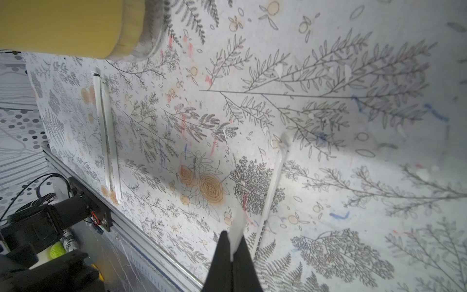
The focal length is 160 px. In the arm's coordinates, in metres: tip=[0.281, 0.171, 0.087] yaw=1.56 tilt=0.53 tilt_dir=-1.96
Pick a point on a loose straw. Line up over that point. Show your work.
Loose straw: at (274, 187)
Where the gripper would land: (267, 185)
Gap right in the picture ≈ 0.006 m
Gap up in the picture ≈ 0.001 m
Picture right, in the arm's axes = (cos(yaw), sin(yaw)) = (cos(1.56), sin(1.56)) = (0.011, 1.000)
Picture up, in the arm's axes = (-sin(yaw), cos(yaw)) = (-1.000, 0.011)
Move = gap right × picture right + gap up × picture up = 0.006 × (0.011, 1.000) + 0.001 × (-1.000, 0.011) = (-0.001, 0.006) m
Target = tip + move = (0.281, 0.171) + (-0.001, 0.006) = (0.280, 0.177) m
Length of the move = √((-0.001)² + 0.006²) = 0.006 m
Lined up already (within 0.02 m)? 0.006 < 0.02, so yes
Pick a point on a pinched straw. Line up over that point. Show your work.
Pinched straw: at (237, 227)
Where the gripper would land: (267, 185)
Gap right in the picture ≈ 0.002 m
Gap up in the picture ≈ 0.007 m (measured in the arm's xy plane; from this camera angle, the point appears below the landing spot)
Picture right, in the arm's axes = (cos(yaw), sin(yaw)) = (cos(1.56), sin(1.56)) = (0.011, 1.000)
Picture up, in the arm's axes = (-sin(yaw), cos(yaw)) = (-1.000, 0.011)
Move = gap right × picture right + gap up × picture up = 0.002 × (0.011, 1.000) + 0.007 × (-1.000, 0.011) = (-0.007, 0.002) m
Target = tip + move = (0.281, 0.171) + (-0.007, 0.002) = (0.274, 0.173) m
Length of the move = √((-0.007)² + 0.002²) = 0.007 m
Lined up already (within 0.02 m)? 0.007 < 0.02, so yes
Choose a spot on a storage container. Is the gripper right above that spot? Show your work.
Storage container: at (63, 25)
Where the gripper would land: (267, 185)
Gap right in the picture ≈ -0.130 m
Gap up in the picture ≈ 0.120 m
Picture right, in the arm's axes = (cos(yaw), sin(yaw)) = (cos(1.56), sin(1.56)) = (0.011, 1.000)
Picture up, in the arm's axes = (-sin(yaw), cos(yaw)) = (-1.000, 0.011)
Move = gap right × picture right + gap up × picture up = -0.130 × (0.011, 1.000) + 0.120 × (-1.000, 0.011) = (-0.121, -0.129) m
Target = tip + move = (0.281, 0.171) + (-0.121, -0.129) = (0.160, 0.042) m
Length of the move = √((-0.121)² + (-0.129)²) = 0.177 m
Lined up (within 0.02 m)? 0.177 ≥ 0.02, so no
